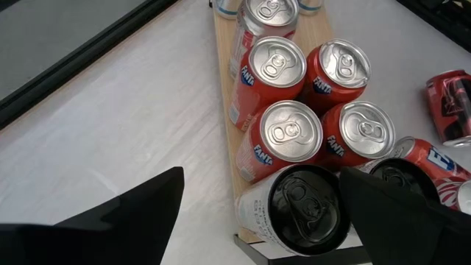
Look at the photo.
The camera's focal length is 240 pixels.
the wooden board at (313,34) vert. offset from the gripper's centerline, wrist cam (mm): up: 78
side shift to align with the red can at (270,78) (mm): right: 18
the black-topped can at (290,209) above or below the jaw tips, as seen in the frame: below
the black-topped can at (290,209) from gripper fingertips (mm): 50
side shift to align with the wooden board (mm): right: 113
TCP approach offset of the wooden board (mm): 327
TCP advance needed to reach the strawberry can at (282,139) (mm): 84
